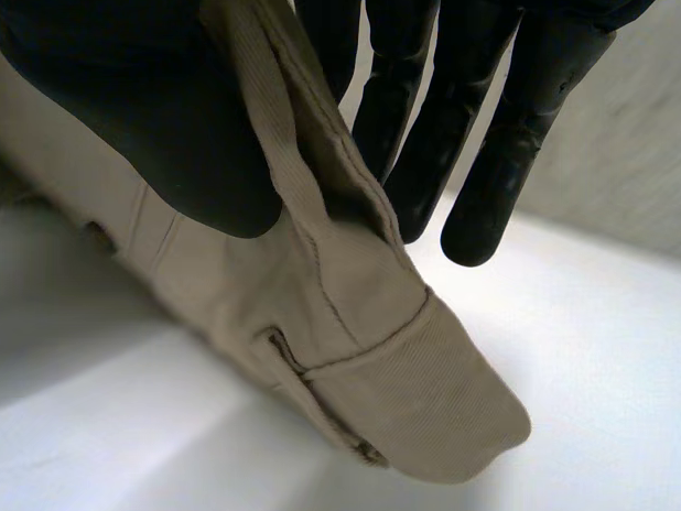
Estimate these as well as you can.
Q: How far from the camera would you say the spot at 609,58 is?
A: 48.8cm, roughly.
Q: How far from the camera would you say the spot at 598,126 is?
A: 50.8cm, roughly.
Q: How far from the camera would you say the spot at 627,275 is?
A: 45.1cm, roughly.
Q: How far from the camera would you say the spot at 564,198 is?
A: 54.7cm, roughly.
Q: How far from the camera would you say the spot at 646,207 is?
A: 50.2cm, roughly.
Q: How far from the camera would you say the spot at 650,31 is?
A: 46.4cm, roughly.
